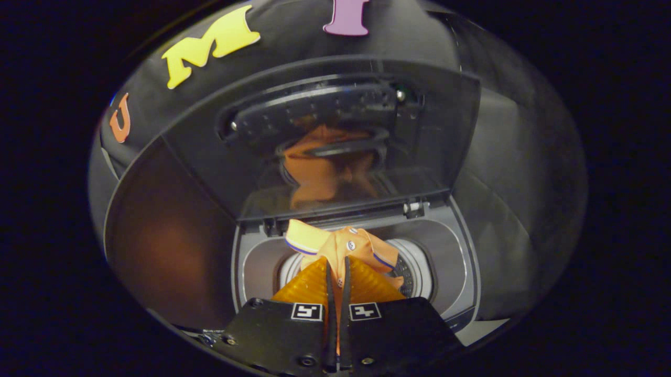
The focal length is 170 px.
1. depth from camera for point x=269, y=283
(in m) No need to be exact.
0.20
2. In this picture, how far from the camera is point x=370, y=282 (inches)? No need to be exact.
4
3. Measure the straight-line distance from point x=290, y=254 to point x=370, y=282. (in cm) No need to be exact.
19
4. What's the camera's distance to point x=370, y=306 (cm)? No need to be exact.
6
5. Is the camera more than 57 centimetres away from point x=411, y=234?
no
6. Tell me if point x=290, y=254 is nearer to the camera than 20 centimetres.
no
